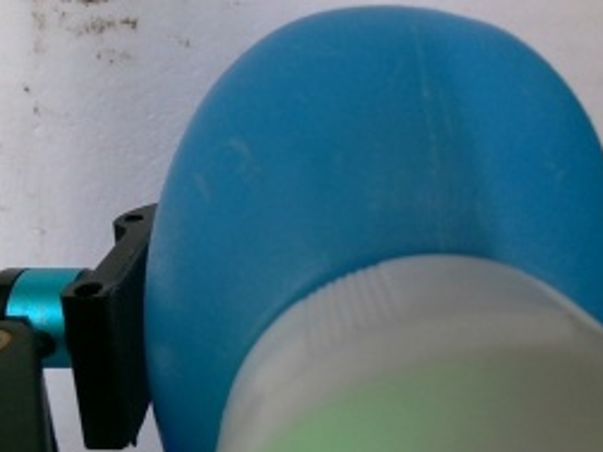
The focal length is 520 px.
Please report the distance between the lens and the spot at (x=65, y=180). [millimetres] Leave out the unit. 211
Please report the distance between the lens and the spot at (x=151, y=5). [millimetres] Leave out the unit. 194
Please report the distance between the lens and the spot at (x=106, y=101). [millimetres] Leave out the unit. 203
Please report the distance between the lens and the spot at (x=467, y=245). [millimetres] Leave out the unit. 79
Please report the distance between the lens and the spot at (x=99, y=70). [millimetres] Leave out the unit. 199
